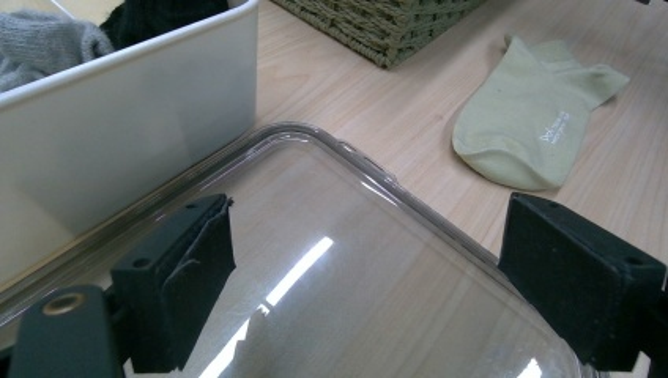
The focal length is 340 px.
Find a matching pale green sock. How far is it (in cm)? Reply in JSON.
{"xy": [536, 118], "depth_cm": 23.8}
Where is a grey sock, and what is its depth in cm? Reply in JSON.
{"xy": [43, 43], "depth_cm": 11.1}
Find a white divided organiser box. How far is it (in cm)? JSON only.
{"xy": [142, 118], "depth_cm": 12.9}
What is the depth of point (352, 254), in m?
0.161
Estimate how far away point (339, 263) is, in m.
0.158
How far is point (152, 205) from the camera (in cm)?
15.7
